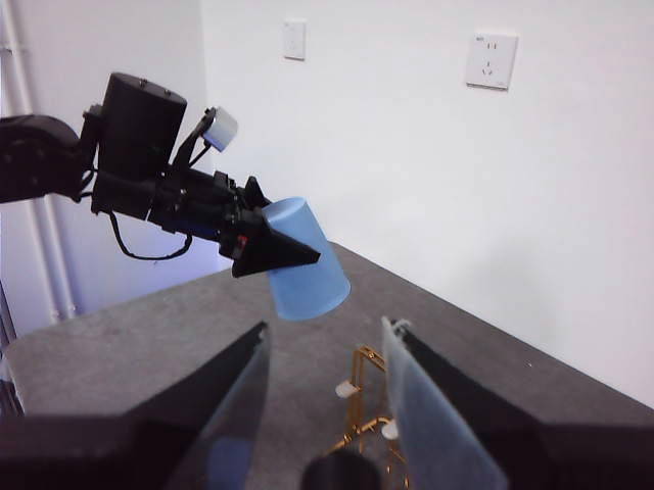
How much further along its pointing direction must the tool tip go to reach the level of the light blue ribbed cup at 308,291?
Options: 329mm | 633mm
329mm
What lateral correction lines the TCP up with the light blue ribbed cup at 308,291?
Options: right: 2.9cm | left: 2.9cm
left: 2.9cm
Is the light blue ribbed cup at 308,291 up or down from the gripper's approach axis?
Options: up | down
down
